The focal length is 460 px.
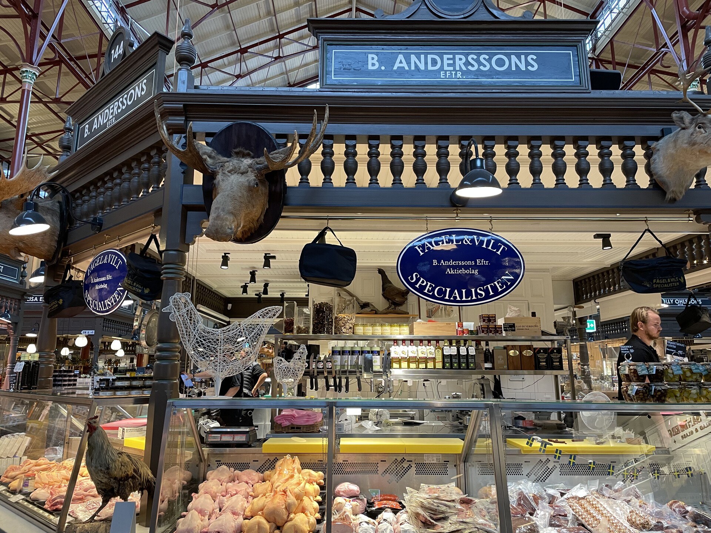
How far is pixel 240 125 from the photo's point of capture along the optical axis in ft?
12.0

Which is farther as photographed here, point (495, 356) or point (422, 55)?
point (495, 356)

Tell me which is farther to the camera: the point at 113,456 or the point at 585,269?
the point at 585,269

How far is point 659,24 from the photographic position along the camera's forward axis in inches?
329

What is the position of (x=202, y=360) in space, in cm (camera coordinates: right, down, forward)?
(-98, 60, 298)

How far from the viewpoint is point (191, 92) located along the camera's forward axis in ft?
12.5

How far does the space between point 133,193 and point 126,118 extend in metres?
0.66

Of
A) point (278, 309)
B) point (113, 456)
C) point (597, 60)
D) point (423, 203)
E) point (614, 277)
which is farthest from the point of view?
point (597, 60)

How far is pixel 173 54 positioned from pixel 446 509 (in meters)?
13.4

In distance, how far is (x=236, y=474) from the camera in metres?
2.88

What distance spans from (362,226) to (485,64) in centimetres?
175

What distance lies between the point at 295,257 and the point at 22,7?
7.07m

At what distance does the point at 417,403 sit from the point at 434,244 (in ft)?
5.14

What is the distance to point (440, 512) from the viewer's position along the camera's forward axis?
253cm

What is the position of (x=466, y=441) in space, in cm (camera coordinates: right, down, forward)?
(69, 108, 288)

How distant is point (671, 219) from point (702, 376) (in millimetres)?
1726

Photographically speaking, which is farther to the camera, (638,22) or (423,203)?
(638,22)

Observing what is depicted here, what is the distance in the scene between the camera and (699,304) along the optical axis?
7.23 metres

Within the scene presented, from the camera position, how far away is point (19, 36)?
1067cm

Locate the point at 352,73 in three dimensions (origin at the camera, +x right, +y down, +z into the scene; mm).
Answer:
(-27, -1641, 3951)

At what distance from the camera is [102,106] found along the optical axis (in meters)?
4.98

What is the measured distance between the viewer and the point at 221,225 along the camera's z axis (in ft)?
10.4

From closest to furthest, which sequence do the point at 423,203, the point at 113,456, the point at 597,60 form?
the point at 113,456, the point at 423,203, the point at 597,60
